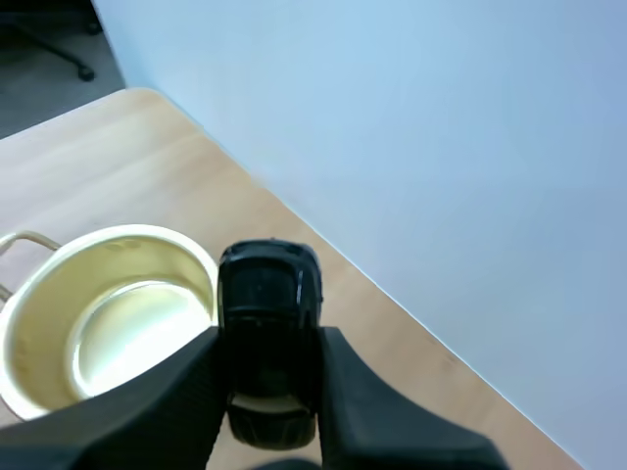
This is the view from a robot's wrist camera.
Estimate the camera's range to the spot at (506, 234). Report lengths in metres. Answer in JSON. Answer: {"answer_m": 0.230}
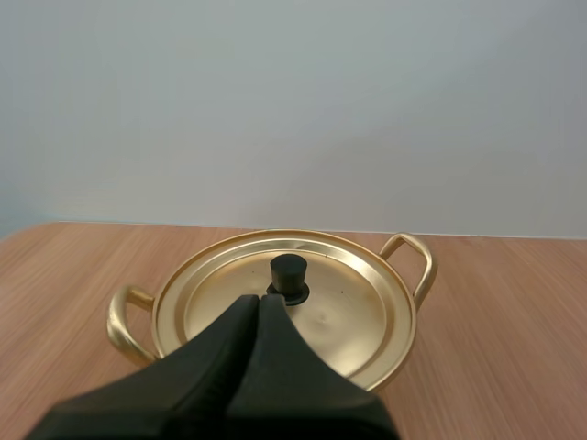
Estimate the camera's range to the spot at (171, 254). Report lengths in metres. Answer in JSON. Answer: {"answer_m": 0.395}
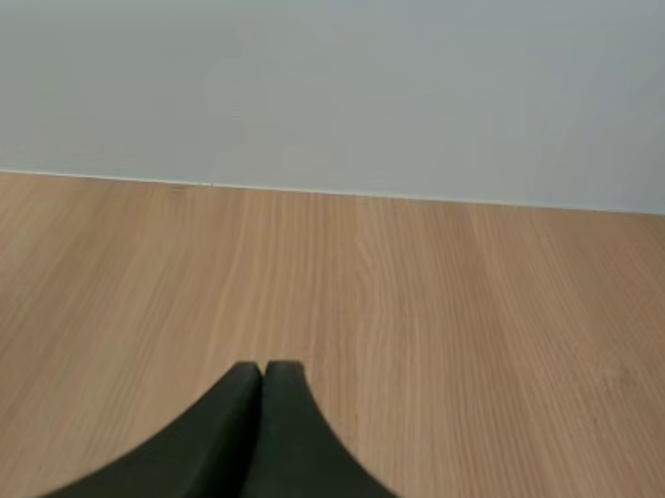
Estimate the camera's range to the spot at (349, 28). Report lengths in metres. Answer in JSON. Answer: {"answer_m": 0.366}
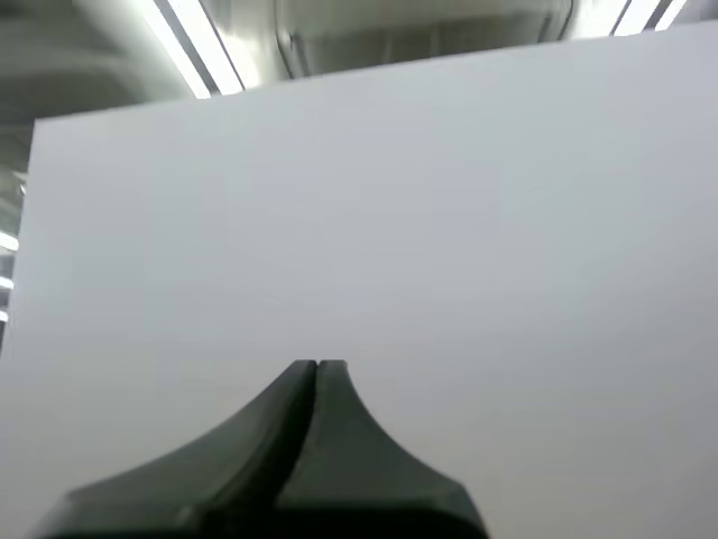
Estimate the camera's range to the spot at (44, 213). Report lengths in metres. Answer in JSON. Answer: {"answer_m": 0.571}
